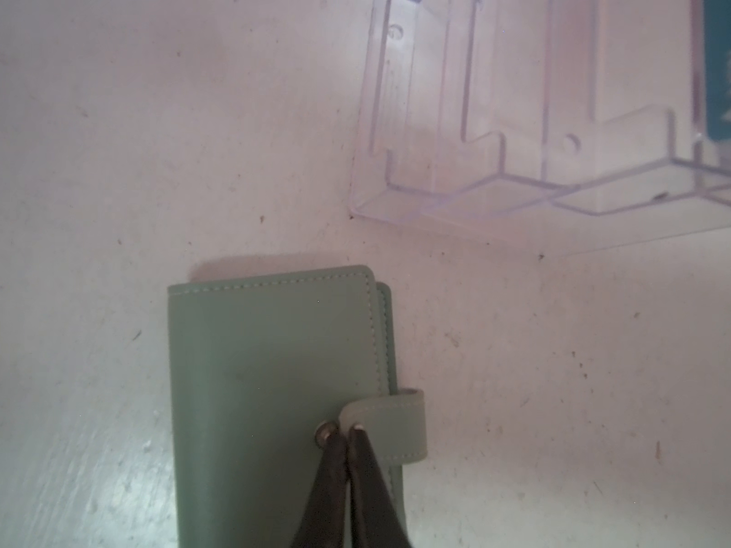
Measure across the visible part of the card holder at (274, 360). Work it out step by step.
Actual size ≈ 8.5 cm
Edges: (171, 415), (424, 400)
Size in the image = √((424 - 171)² + (415 - 400)²) = 253 px
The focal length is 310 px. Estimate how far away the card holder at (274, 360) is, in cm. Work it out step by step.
Distance = focal length · actual size / size in the image = 310 · 8.5 / 253 = 10.4 cm
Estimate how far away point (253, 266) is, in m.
0.118
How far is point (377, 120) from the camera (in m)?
0.134
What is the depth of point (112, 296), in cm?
10.7
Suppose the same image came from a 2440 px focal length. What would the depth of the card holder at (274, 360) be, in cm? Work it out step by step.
Distance = focal length · actual size / size in the image = 2440 · 8.5 / 253 = 82.0 cm
